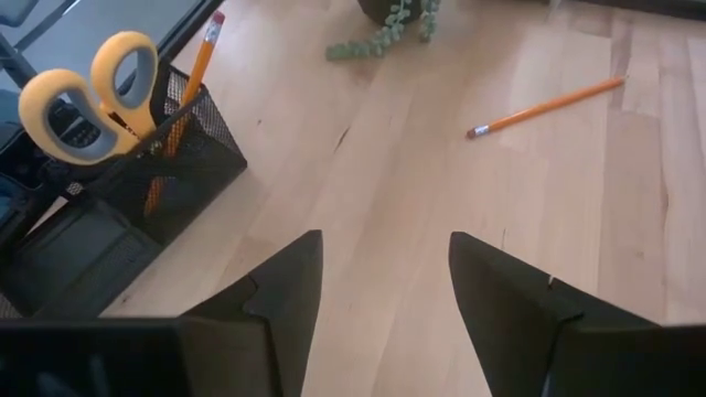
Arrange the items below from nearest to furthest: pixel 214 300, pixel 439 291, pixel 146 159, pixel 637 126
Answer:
1. pixel 214 300
2. pixel 146 159
3. pixel 439 291
4. pixel 637 126

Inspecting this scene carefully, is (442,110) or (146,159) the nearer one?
(146,159)

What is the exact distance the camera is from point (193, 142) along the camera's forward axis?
0.902 feet

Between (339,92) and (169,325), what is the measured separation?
14.38 inches

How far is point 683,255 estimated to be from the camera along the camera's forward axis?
0.281 meters

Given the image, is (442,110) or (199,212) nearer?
(199,212)

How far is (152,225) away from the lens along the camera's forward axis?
0.939ft

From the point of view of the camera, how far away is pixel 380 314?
269 mm

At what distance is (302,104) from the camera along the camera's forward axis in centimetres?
37.4

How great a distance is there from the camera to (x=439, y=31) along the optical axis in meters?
0.417

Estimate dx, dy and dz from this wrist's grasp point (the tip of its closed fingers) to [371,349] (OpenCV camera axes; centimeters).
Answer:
(0.2, 9.1, 14.9)

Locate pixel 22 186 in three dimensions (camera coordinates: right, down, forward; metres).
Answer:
(-0.289, -0.009, 0.310)

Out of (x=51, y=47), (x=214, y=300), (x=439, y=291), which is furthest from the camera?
(x=51, y=47)

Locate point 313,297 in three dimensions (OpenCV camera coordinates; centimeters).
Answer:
(-1.1, 2.8, 10.0)

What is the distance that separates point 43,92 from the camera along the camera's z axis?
15.3 cm

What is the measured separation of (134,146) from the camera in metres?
0.229

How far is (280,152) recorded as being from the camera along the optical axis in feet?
1.131

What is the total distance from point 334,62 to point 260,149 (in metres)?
0.136

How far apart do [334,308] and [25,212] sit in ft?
0.954

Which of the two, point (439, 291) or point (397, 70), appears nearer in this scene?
point (439, 291)

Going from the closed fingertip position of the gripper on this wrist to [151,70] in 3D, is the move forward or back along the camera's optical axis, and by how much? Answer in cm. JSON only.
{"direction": "forward", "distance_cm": 8.9}

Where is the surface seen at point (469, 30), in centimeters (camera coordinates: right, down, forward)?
(13.5, -19.5, 41.6)

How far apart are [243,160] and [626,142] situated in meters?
0.358

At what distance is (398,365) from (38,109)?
251 mm

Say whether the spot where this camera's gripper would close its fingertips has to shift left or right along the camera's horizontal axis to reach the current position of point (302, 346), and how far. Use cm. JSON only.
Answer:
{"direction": "left", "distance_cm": 2.4}

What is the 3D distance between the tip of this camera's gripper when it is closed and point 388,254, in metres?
0.186

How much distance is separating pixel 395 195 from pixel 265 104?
0.172 meters
